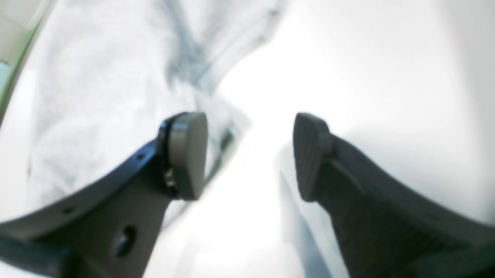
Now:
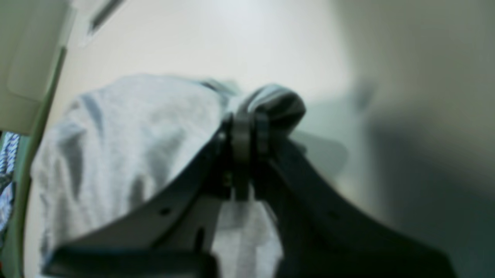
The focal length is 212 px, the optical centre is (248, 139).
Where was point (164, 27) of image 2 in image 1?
out of view
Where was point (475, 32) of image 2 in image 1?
out of view
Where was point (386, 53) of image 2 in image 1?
[482, 15]
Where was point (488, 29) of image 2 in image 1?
out of view
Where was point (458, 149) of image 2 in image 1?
out of view
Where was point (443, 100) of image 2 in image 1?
out of view
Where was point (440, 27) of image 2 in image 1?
out of view
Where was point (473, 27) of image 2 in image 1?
out of view
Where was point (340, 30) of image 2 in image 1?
out of view
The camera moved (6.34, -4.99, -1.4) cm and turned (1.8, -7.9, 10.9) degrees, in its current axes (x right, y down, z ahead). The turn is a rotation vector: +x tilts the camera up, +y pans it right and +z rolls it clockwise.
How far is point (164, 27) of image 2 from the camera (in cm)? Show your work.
Same point in image 1: out of view, so can't triangulate
Depth ≈ 27.7 cm
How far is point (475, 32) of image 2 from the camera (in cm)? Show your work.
Same point in image 1: out of view, so can't triangulate
Depth ≈ 10.3 cm
